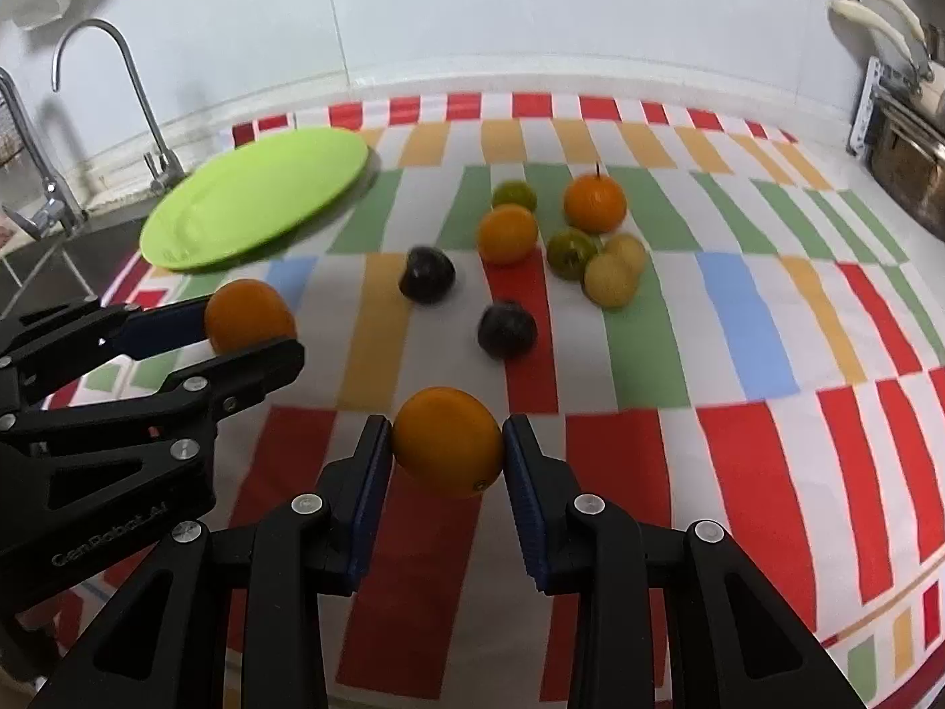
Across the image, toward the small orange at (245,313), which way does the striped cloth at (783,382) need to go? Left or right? Left.
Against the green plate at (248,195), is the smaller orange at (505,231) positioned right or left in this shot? Right.
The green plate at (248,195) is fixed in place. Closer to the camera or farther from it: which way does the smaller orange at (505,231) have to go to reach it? Farther.
